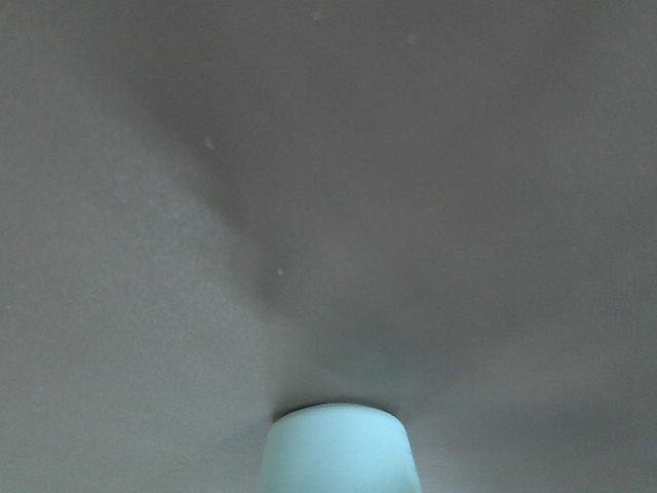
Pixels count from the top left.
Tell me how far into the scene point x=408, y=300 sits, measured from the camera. Maybe 0.132 metres.
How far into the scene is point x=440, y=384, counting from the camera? It's 0.175 metres away.
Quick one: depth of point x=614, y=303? Somewhere near 0.134 metres.
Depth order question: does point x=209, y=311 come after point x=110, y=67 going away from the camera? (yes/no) yes
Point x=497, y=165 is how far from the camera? It's roughly 0.096 metres from the lens.
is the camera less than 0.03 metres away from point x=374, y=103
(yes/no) no
